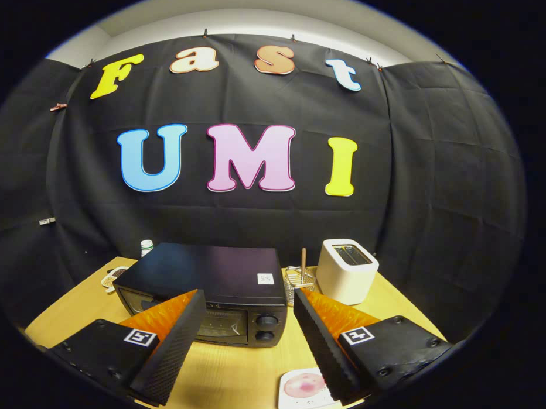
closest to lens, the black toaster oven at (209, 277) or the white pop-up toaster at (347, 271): the black toaster oven
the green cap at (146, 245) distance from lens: 523 millimeters
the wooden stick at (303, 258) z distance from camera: 560 millimeters
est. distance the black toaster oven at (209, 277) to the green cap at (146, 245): 381 millimeters
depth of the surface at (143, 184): 667 millimeters
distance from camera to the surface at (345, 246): 557 millimeters
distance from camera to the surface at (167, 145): 674 millimeters
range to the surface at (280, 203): 810 millimeters
